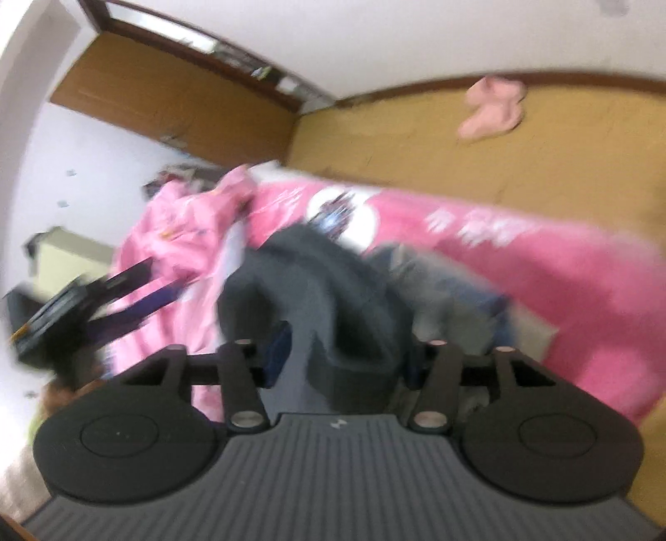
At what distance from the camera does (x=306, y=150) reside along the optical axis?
194.4cm

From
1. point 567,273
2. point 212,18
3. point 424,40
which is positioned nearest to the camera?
point 567,273

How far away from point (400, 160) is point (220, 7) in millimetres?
1016

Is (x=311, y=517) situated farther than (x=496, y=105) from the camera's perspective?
No

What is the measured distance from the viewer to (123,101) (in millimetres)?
1463

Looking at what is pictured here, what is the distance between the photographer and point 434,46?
0.820m

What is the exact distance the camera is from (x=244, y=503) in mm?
34

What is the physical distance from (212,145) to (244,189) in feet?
3.978

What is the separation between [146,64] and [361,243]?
7.050ft

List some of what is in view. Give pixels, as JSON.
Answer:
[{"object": "dark grey garment", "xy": [316, 291]}]

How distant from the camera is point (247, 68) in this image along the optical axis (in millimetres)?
1964

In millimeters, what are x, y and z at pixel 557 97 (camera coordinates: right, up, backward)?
(688, 498, -677)

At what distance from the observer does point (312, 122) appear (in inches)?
77.61

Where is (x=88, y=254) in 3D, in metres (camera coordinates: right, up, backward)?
(-1.741, 0.025, -1.659)

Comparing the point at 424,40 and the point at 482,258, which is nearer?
the point at 482,258

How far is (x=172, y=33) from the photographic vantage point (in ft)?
5.325

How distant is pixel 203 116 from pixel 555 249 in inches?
84.05

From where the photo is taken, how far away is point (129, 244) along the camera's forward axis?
2.945 ft
